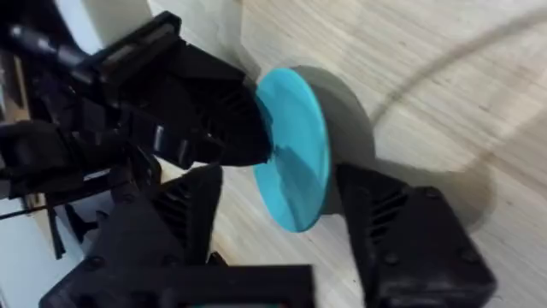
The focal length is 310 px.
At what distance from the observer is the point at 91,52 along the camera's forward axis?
0.194 metres

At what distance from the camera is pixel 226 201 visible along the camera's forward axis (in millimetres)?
333

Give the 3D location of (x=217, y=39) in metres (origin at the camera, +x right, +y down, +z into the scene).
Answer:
(-0.053, -0.097, 0.276)

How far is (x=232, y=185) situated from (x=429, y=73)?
8.31 inches

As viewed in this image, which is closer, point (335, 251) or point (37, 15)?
point (37, 15)

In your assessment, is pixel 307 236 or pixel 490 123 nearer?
pixel 490 123

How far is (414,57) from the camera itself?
6.74 inches

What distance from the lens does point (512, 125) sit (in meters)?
0.150

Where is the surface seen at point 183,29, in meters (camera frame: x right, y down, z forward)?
(-0.092, -0.118, 0.306)

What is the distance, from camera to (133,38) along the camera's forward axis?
0.205 metres

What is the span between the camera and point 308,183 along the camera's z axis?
202 mm

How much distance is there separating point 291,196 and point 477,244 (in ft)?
0.376

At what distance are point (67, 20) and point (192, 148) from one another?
0.104 metres

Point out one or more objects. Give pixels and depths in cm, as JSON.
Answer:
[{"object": "table", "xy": [427, 85], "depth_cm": 17.0}, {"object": "turquoise plate", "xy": [294, 158], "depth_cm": 21.9}]

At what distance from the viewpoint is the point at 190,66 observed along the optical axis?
0.227 meters

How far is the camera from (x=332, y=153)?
225 mm

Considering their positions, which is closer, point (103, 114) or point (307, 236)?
point (103, 114)

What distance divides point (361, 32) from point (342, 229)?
0.459 feet
